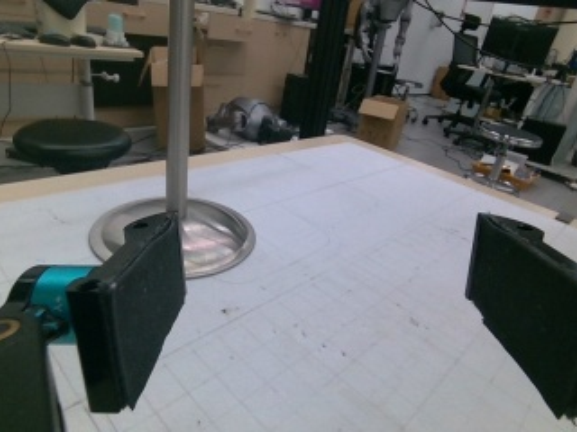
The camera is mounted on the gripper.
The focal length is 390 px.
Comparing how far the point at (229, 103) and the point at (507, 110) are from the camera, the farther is the point at (507, 110).
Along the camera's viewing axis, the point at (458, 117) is 4.2 m out.
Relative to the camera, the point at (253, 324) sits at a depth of 0.3 m.
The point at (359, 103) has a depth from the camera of 3.8 m.
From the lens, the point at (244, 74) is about 3.0 m away.
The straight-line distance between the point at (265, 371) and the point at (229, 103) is 2.7 m.
